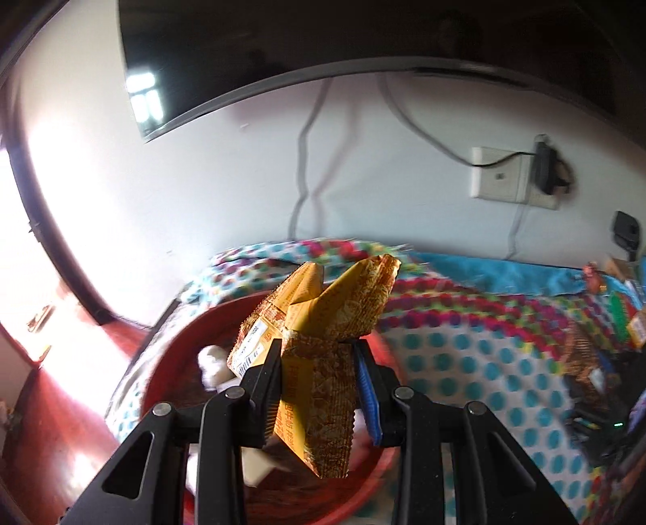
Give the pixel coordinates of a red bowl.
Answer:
[170, 364]

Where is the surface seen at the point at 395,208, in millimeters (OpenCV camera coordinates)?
(119, -109, 369)

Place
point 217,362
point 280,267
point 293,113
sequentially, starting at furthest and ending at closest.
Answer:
1. point 280,267
2. point 293,113
3. point 217,362

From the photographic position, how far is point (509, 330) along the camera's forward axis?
25.5 centimetres

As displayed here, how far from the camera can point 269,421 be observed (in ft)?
0.24

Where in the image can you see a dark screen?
(283,49)

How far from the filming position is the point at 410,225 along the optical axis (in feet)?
1.24

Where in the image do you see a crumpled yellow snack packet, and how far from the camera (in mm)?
(323, 307), 107 mm

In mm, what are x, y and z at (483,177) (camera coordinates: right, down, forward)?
(238, -145, 283)

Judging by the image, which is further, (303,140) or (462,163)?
(303,140)

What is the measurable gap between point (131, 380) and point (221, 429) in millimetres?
628

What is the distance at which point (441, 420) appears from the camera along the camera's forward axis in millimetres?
65

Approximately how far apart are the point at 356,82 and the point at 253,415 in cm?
36.7

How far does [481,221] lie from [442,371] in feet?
0.81

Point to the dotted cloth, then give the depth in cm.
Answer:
[464,364], 24.3 cm

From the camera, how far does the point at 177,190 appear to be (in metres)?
0.46

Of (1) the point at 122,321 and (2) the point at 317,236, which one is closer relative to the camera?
(2) the point at 317,236

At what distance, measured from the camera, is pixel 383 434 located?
6.3cm

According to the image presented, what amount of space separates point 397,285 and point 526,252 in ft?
0.86

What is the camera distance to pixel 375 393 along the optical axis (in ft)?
0.25

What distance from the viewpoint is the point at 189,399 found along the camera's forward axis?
26.5 centimetres
